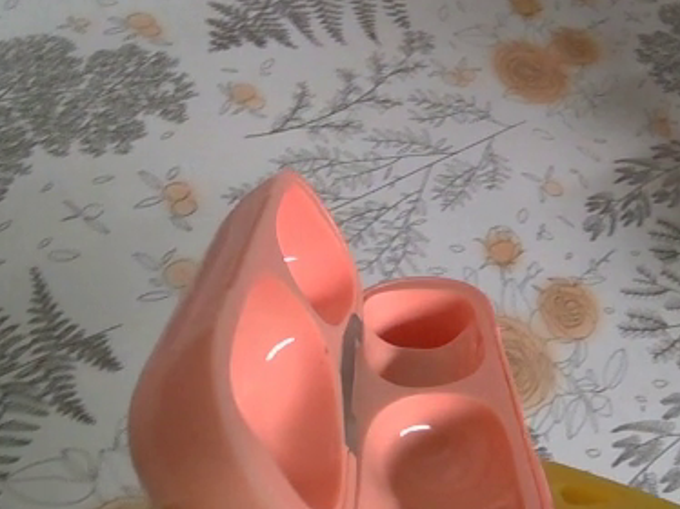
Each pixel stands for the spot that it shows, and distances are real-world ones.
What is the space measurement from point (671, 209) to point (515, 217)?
8.8 cm

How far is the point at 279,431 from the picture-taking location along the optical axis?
65mm

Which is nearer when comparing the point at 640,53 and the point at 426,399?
the point at 426,399

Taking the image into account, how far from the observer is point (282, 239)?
8.8 centimetres

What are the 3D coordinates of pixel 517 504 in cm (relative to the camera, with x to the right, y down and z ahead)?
(1.8, 2.5, 6.9)

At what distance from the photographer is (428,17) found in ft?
1.23

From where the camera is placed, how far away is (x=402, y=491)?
0.07 m

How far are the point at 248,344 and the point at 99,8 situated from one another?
0.31 meters

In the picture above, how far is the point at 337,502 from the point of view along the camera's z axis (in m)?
0.07

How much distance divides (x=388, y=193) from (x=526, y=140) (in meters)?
0.08

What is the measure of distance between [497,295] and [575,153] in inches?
3.94

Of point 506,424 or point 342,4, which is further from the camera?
point 342,4

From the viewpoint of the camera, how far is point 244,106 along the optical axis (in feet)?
1.05

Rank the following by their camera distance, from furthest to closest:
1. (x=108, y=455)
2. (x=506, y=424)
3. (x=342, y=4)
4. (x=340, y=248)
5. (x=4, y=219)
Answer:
(x=342, y=4) → (x=4, y=219) → (x=108, y=455) → (x=340, y=248) → (x=506, y=424)

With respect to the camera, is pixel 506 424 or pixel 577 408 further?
pixel 577 408

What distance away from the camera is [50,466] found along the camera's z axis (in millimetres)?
231

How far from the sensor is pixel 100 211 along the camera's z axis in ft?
0.92

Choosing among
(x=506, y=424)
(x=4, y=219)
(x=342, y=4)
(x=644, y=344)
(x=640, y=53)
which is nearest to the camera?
(x=506, y=424)

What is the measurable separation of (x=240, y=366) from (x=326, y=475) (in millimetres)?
14

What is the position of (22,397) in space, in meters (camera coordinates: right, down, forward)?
(-0.100, 0.045, 0.240)

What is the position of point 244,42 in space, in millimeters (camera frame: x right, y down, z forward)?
(-44, -100, 340)

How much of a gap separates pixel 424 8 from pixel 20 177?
0.718ft

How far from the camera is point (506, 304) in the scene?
0.29 m
